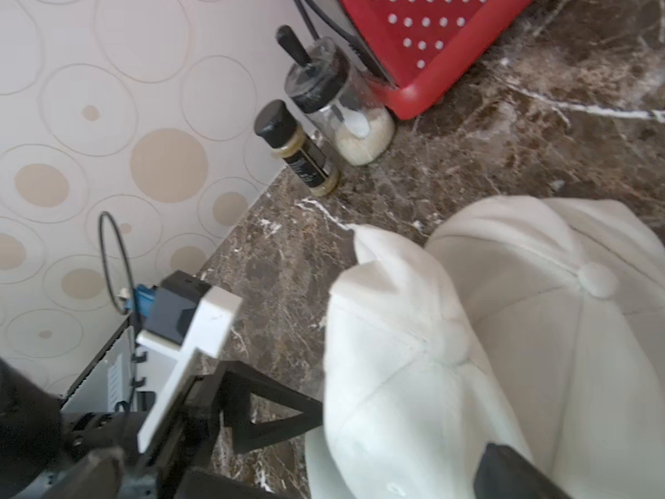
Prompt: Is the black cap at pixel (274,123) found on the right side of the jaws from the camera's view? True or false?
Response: false

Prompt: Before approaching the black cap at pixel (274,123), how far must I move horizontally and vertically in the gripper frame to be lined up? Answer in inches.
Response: 1.1 left and 1.2 up

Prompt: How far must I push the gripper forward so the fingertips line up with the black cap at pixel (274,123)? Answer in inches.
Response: 12.3

